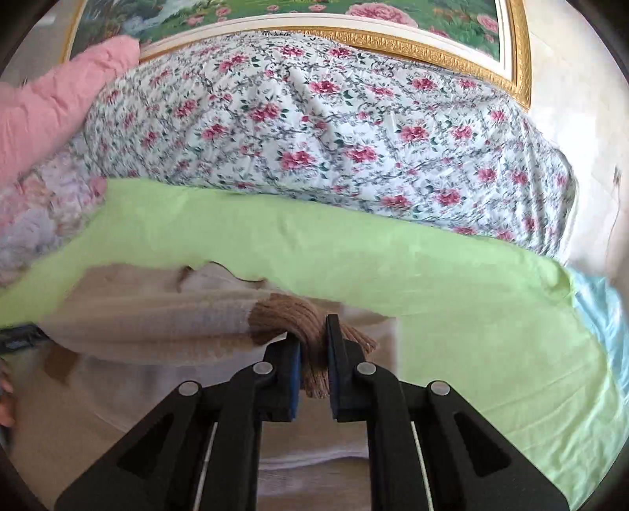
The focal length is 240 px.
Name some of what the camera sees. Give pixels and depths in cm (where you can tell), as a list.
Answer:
- floral quilt [315, 130]: 38.6 cm
- gold-framed painting [393, 43]
- pink pillow [47, 106]

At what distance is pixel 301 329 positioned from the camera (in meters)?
0.104

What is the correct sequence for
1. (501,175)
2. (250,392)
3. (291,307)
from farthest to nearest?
(501,175), (291,307), (250,392)

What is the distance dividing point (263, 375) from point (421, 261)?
0.405 metres

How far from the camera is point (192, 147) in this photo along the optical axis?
16.53 inches

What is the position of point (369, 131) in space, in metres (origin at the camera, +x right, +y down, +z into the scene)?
(0.108, -0.233, 0.394)

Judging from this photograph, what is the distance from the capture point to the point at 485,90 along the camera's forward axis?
1.077ft

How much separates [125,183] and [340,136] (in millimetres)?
511

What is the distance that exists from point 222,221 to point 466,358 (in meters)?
0.459

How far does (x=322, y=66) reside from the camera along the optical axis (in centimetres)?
35.2

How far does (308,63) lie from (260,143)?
18.9 centimetres

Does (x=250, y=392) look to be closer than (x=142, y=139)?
Yes

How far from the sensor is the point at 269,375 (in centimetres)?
7.3

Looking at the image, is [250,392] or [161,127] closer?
[250,392]

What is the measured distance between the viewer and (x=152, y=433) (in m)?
0.044

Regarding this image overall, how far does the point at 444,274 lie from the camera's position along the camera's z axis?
1.273ft

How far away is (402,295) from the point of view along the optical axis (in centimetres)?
34.6

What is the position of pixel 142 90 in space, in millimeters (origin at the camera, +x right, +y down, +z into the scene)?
(-391, -386, 352)
